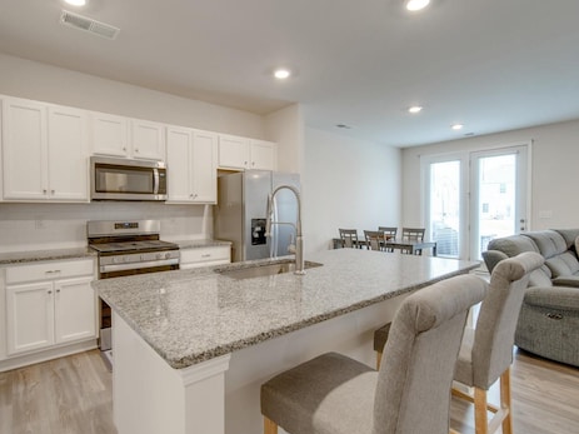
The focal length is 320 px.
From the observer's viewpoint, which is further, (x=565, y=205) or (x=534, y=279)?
(x=565, y=205)

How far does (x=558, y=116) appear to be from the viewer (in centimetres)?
531

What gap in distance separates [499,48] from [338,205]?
3432 mm

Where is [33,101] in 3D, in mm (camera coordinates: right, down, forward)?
(-2222, -992, 2568)

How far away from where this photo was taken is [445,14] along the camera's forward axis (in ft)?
8.03

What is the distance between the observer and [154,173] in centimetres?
324

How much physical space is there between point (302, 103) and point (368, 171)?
2.85 metres

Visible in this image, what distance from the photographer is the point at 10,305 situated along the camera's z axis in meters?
2.33

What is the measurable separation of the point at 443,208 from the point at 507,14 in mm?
4896

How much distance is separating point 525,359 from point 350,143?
434 cm

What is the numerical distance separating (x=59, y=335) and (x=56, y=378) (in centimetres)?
38

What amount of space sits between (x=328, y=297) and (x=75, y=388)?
7.01 ft

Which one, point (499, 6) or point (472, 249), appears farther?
point (472, 249)

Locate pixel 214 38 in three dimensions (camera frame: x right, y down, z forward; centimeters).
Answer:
(-64, -147, 261)

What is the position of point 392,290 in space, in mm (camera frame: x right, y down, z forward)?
(441, 328, 1463)

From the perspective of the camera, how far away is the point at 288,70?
3.26 m

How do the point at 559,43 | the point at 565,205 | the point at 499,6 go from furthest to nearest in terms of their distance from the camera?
the point at 565,205
the point at 559,43
the point at 499,6

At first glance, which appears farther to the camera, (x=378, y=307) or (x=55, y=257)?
(x=55, y=257)

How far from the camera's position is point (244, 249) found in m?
3.64

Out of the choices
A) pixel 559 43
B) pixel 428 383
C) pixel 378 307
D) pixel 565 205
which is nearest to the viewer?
pixel 428 383

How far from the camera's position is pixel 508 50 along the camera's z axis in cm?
306

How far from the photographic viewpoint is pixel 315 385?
1185 mm

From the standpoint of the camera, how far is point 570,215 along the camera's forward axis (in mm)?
5552
